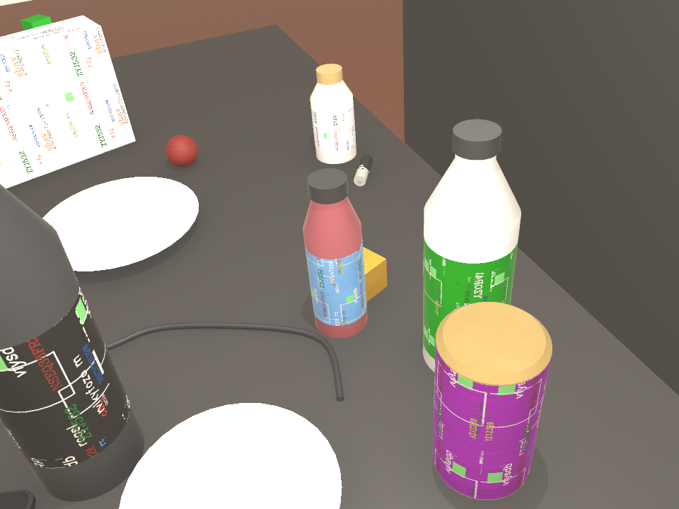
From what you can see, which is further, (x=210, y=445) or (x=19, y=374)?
(x=210, y=445)

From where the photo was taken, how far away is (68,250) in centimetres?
66.1

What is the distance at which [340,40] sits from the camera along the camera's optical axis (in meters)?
3.282

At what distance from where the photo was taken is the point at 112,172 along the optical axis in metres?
0.803

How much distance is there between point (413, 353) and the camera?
20.62 inches

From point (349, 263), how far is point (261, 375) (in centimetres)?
11.8

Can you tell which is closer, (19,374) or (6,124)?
(19,374)

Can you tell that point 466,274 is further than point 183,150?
No

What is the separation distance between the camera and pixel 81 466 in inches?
16.48

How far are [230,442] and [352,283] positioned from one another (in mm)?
153

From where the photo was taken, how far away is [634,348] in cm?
92.8

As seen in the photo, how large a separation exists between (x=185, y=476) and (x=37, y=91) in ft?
1.765

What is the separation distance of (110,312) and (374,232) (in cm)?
27.0

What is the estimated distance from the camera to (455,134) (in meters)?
0.394

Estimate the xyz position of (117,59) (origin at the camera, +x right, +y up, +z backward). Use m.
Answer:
(-0.393, 0.347, -1.125)

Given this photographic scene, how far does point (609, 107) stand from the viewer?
0.835 m

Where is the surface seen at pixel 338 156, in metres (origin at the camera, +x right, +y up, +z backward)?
(-0.001, 0.119, -0.771)
